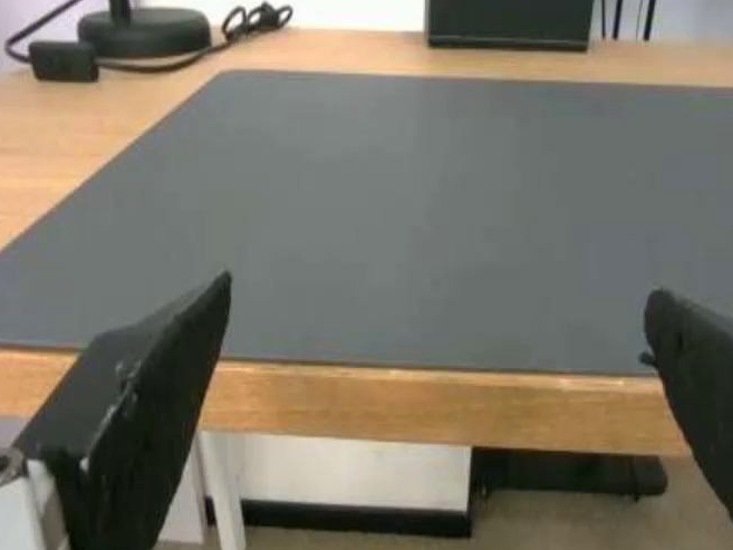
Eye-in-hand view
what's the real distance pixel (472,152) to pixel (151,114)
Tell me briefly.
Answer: Just about 0.262 metres.
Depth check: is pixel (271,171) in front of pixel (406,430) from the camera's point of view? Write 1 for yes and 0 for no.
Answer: 0
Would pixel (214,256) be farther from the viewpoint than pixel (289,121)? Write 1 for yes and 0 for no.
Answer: 0
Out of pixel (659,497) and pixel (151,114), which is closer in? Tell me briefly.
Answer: pixel (151,114)
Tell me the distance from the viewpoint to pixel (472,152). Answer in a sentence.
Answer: Pixel (472,152) sits about 0.372 metres away.
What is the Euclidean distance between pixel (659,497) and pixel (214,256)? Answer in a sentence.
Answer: It comes to 1.244 metres.
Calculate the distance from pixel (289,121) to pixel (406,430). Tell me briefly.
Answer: Best guess: 0.271 metres.
